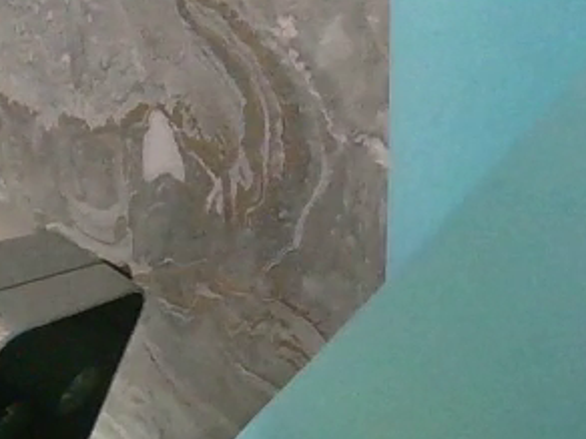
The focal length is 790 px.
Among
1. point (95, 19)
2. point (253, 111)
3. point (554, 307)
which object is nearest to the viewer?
point (554, 307)

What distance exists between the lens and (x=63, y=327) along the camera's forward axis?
0.124m

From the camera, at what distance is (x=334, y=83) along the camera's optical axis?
13.7 centimetres

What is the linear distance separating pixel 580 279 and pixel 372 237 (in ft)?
0.174

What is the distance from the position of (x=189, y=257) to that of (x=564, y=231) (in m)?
0.114

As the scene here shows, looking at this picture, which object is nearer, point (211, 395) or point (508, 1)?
point (508, 1)

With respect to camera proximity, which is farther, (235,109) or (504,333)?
(235,109)

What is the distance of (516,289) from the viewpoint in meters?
0.086

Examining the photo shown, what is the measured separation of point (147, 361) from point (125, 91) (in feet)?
0.237

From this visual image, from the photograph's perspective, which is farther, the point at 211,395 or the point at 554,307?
the point at 211,395

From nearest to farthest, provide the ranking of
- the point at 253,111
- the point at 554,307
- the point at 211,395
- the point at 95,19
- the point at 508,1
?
the point at 554,307 → the point at 508,1 → the point at 253,111 → the point at 211,395 → the point at 95,19

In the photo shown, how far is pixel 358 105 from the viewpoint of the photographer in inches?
5.21

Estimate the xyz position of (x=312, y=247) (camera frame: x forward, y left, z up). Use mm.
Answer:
(146, -3, -5)

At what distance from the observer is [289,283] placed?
153 millimetres

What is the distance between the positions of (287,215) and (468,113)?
0.050 meters

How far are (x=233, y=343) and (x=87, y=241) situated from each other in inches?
3.26

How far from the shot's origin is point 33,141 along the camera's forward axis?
0.266m

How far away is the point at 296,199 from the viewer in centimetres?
14.9

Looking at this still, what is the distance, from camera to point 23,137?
0.273 meters

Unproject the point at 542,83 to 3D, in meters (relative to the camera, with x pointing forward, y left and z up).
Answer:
(0.099, -0.031, 0.017)

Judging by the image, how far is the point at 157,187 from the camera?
19.4 centimetres

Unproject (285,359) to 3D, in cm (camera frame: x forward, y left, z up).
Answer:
(15.6, 0.2, -2.8)
